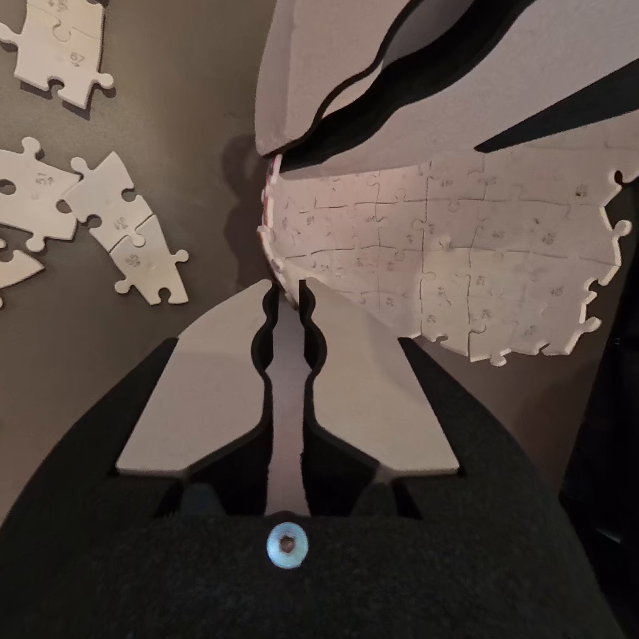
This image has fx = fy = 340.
[request] Estimate depth: the point at (459,149).
[reply] around 9.0 cm
[request] Can you tell how far the point at (184,344) is from the camera?
[reply] around 9.0 cm
[request] So how far away from us is the point at (282,304) in this picture?
[reply] around 18.3 cm
[request] From where the camera stands, is the point at (104,551) or the point at (118,35) closer?
[reply] the point at (104,551)
[request] Tell me the distance between the camera and the point at (498,119).
[reply] around 8.3 cm
[request] Is it more than 20 cm from the camera to the point at (525,443)? Write 1 for yes and 0 for no.
[reply] 1
[request] In three-dimensional space, how far apart are the point at (498,119) and the point at (459,149)?
[reply] around 1.0 cm
